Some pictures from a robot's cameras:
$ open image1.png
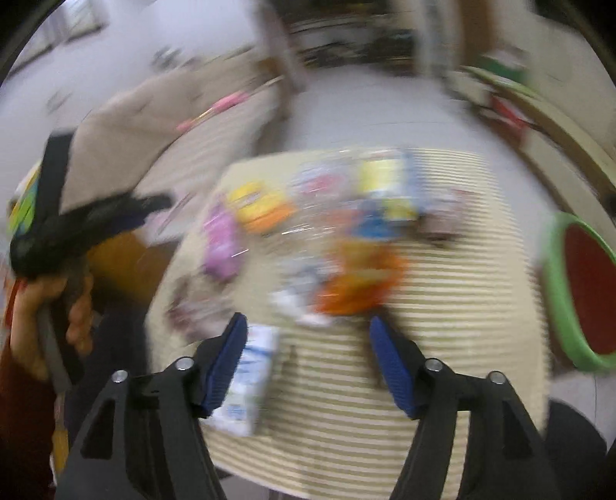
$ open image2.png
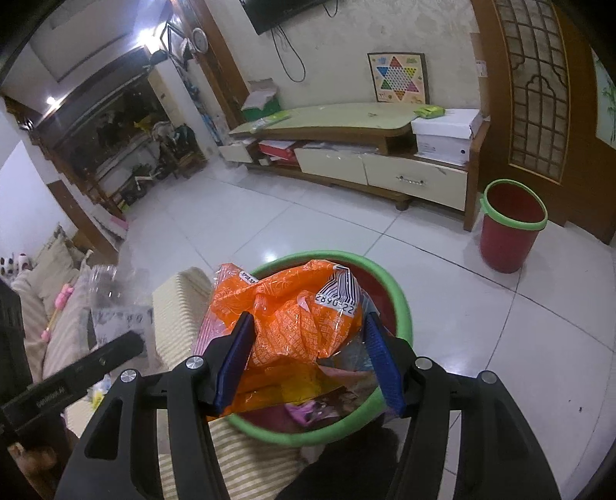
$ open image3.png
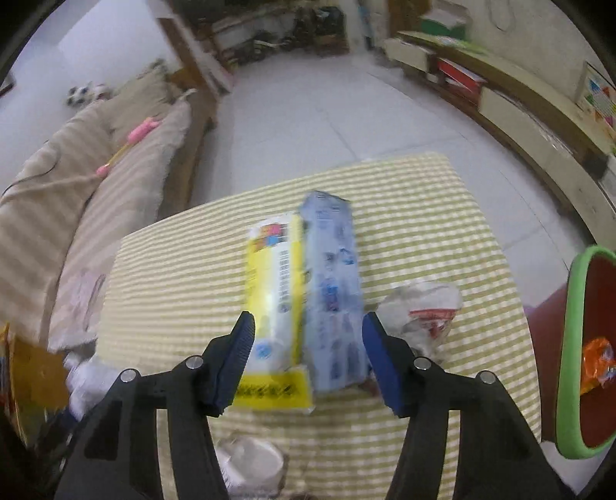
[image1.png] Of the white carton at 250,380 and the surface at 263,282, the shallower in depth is the white carton at 250,380.
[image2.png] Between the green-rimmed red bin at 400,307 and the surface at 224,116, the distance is 2808 mm.
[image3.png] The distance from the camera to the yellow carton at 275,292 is 153 mm.
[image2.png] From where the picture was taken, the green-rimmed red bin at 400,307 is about 219 mm away.
